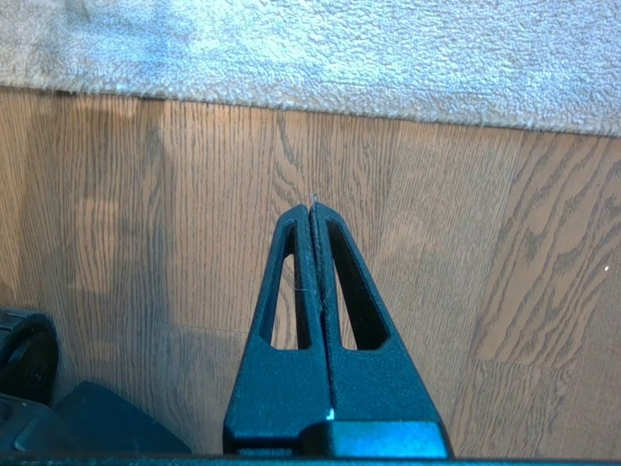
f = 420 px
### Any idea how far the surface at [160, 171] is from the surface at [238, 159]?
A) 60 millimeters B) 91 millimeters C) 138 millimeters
B) 91 millimeters

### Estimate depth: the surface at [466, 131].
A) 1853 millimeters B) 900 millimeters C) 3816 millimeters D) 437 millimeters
D) 437 millimeters

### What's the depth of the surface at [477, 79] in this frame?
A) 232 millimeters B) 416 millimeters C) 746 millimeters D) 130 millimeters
B) 416 millimeters

